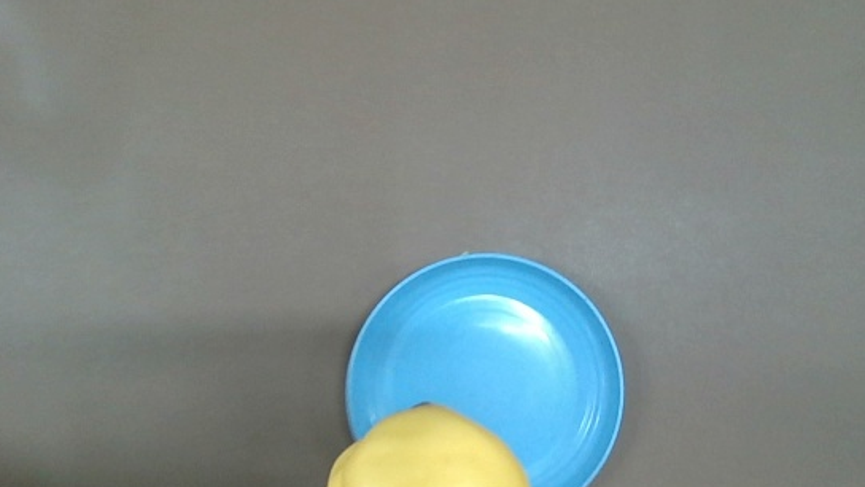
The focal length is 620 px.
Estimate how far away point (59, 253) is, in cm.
46.5
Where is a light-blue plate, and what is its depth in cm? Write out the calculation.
Location: (492, 336)
Endpoints: (365, 323), (623, 409)
Apparent span = √((623 − 365)² + (409 − 323)²) = 272 px
Real span ≈ 19.4 cm
Distance = focal length × real span ÷ apparent span = 620 × 19.4 ÷ 272 = 44.2 cm
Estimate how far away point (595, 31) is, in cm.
45.4
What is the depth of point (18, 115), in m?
0.464
